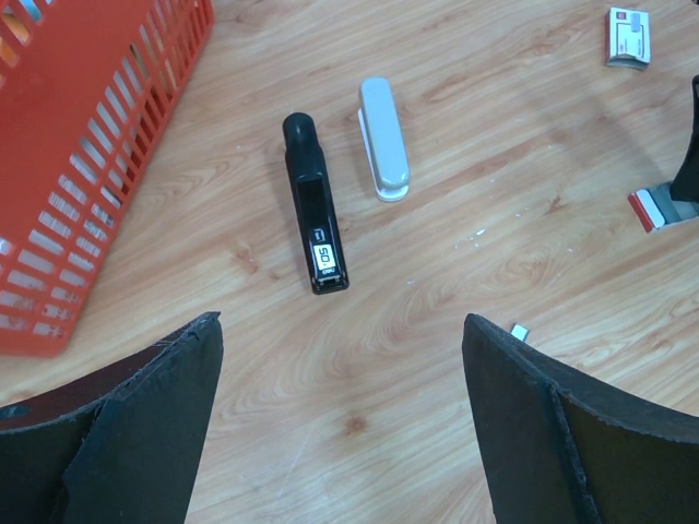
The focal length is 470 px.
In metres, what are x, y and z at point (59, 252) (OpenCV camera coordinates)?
(-0.216, -0.007, 0.347)

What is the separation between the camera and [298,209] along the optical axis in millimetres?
390

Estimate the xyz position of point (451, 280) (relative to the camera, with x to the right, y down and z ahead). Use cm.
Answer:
(8.8, 1.6, 40.7)

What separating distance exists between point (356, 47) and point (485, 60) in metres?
0.135

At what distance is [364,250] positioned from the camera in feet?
1.373

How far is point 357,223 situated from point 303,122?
0.326ft

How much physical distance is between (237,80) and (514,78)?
284 mm

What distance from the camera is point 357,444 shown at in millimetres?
362

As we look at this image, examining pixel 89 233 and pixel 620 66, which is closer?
pixel 89 233

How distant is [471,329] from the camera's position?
0.139 m

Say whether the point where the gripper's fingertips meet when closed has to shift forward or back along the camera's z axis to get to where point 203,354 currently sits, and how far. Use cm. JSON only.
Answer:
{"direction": "back", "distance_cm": 2.2}

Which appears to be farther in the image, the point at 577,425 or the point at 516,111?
the point at 516,111

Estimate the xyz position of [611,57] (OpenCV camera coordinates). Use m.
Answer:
(0.263, -0.206, 0.474)

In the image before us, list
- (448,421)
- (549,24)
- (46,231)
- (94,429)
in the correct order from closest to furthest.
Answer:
(94,429)
(46,231)
(448,421)
(549,24)

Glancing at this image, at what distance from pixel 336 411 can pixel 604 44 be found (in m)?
0.458

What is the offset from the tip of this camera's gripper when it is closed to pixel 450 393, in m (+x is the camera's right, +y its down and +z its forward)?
(0.083, 0.086, 0.225)

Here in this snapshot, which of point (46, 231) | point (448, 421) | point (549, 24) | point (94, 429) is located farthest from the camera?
point (549, 24)

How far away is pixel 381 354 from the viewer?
15.21 inches

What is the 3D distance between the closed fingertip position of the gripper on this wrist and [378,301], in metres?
0.255

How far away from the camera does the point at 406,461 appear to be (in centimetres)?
35.7

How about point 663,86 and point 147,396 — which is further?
point 663,86

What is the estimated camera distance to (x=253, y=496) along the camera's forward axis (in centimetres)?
35.1

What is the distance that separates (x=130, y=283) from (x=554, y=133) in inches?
16.44

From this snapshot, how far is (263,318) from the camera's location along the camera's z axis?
399 mm

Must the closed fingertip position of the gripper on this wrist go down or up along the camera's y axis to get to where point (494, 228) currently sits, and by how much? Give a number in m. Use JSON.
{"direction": "up", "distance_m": 0.048}

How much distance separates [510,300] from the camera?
1.309 ft

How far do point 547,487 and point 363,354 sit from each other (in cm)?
30.3
